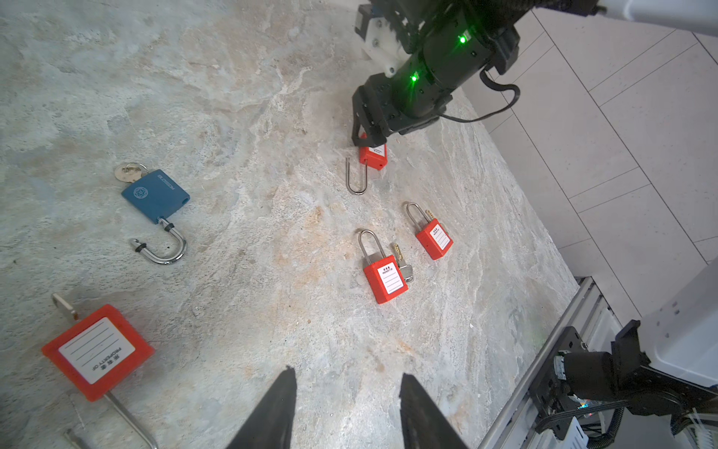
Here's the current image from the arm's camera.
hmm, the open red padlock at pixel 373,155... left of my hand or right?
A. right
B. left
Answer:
A
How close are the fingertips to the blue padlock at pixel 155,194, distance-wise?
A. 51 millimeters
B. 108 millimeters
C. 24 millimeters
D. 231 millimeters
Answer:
D
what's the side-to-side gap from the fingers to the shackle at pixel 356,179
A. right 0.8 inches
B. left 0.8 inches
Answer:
A
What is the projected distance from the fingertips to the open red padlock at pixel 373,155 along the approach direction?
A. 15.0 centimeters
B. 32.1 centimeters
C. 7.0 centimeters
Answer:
B
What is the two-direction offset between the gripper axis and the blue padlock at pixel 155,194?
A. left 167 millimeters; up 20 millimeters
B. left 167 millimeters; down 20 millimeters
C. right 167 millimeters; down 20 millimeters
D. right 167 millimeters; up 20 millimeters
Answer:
A
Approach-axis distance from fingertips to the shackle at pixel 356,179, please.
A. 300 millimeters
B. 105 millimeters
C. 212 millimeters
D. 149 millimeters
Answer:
A
